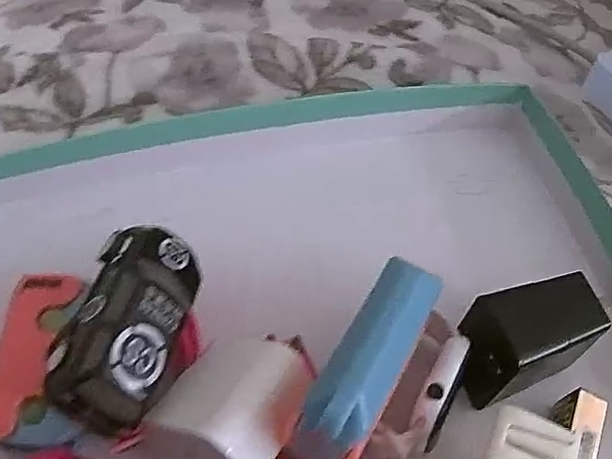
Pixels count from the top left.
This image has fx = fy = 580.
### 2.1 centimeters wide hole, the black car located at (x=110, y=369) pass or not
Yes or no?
no

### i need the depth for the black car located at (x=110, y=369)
~6.4 inches

